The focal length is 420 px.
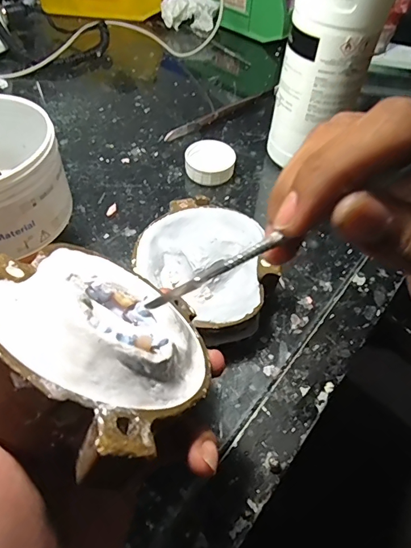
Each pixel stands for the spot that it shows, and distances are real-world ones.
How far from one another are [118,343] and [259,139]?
343 millimetres

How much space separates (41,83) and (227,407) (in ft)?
1.398

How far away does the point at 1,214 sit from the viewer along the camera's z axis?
0.741 feet

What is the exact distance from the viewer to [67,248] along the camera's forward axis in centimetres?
19.8

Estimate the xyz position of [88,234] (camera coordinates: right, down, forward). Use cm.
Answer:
(-9.4, -3.2, 33.2)

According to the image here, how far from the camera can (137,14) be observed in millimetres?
578

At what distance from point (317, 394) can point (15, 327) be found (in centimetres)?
19.6

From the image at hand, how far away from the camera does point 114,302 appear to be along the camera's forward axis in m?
0.187

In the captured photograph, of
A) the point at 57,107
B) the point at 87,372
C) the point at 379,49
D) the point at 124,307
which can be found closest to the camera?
the point at 87,372

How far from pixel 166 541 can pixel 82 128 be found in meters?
0.370

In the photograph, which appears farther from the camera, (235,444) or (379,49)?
(379,49)

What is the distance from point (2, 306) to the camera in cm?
13.2

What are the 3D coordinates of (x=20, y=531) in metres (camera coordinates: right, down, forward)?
(-0.052, 0.073, 0.117)

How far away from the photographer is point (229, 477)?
0.231 metres

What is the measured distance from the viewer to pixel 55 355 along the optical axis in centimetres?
12.6

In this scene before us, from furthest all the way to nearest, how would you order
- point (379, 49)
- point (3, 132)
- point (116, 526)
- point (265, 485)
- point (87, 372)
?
point (379, 49) → point (3, 132) → point (265, 485) → point (116, 526) → point (87, 372)

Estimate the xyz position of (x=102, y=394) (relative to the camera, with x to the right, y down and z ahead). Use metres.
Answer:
(-0.032, 0.037, 0.127)

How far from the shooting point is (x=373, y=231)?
12.9 centimetres

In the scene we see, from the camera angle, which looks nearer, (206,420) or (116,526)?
(116,526)

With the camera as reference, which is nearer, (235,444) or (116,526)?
(116,526)

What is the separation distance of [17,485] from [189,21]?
61.1cm

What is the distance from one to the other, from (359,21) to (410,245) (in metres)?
0.231

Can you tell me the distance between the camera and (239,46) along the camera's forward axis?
23.23 inches
